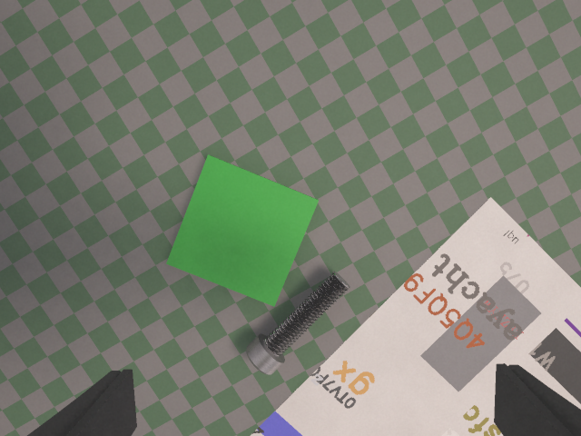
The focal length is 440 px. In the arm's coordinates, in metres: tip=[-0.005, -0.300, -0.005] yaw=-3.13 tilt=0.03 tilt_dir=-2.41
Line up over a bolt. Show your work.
Bolt: at (294, 325)
Spot straight below the gripper: (306, 291)
Gap right in the image: about -0.005 m
Gap up in the image: about -0.011 m
Image right, in the arm's axes = (cos(yaw), sin(yaw)) = (cos(-3.13), sin(-3.13)) = (-1.000, -0.012)
Image up, in the arm's axes = (-sin(yaw), cos(yaw)) = (0.012, -1.000)
Move = gap right * image right + gap up * image up = -0.005 * (-1.000, -0.012) + (-0.011) * (0.012, -1.000) = (0.005, 0.011) m
New position = tip + move = (-0.005, -0.300) + (0.005, 0.011) = (0.000, -0.289) m
Distance to move = sqrt(0.005^2 + 0.011^2) = 0.012 m
Lined up to begin with (within 0.02 m)? 0.012 < 0.02, so yes
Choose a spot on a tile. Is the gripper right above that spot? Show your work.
Tile: at (241, 231)
Spot straight below the gripper: (306, 291)
Gap right in the image: about -0.027 m
Gap up in the image: about 0.027 m
Image right, in the arm's axes = (cos(yaw), sin(yaw)) = (cos(-3.13), sin(-3.13)) = (-1.000, -0.012)
Image up, in the arm's axes = (-sin(yaw), cos(yaw)) = (0.012, -1.000)
Move = gap right * image right + gap up * image up = -0.027 * (-1.000, -0.012) + 0.027 * (0.012, -1.000) = (0.027, -0.027) m
New position = tip + move = (-0.005, -0.300) + (0.027, -0.027) = (0.022, -0.327) m
Distance to move = sqrt(0.027^2 + (-0.027)^2) = 0.038 m
Lined up (within 0.02 m)? 0.038 >= 0.02, so no
